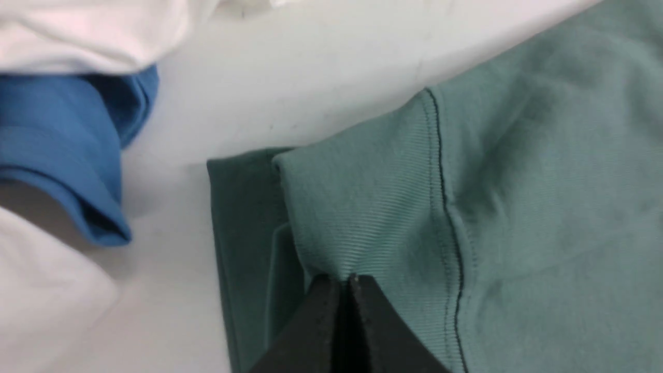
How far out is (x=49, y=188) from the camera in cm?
12.9

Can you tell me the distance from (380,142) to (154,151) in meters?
0.078

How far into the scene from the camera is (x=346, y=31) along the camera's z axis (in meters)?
0.168

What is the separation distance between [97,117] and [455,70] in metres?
0.120

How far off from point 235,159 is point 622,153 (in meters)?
0.134

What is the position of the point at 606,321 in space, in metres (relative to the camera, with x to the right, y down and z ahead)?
(0.091, 0.043, 0.156)

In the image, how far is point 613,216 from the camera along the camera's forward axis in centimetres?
16.2

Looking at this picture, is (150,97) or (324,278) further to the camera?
(150,97)

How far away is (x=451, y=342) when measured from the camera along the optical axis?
14.9 centimetres

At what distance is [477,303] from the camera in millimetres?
154

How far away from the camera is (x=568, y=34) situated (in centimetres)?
16.9

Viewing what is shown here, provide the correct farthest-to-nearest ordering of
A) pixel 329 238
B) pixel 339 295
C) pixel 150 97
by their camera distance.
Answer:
1. pixel 150 97
2. pixel 329 238
3. pixel 339 295

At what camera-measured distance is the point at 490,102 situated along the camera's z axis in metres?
0.165

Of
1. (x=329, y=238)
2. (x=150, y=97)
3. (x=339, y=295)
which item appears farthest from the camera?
(x=150, y=97)

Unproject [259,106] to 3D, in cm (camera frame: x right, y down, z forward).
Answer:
(-2.6, -3.0, 16.5)

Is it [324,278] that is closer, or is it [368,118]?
[324,278]

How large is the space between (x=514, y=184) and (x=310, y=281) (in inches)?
3.21

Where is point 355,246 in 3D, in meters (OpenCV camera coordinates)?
(0.006, 0.015, 0.131)

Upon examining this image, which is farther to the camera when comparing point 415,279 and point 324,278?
point 415,279

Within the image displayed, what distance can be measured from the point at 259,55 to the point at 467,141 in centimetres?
8.0

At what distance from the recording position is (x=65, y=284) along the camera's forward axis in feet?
0.451

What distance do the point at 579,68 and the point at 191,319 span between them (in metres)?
0.159

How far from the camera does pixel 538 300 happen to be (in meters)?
0.157
